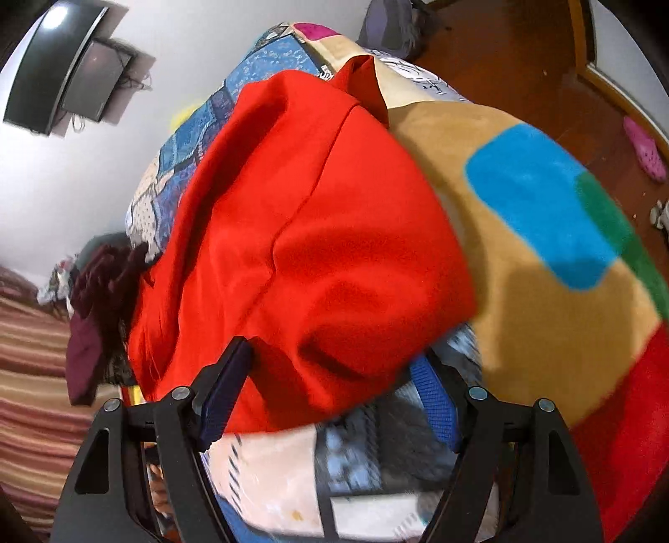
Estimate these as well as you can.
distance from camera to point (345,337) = 0.103 meters
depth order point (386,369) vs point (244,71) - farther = Point (244,71)
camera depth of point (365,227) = 0.110 meters
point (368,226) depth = 0.109 meters
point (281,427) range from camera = 0.114 meters
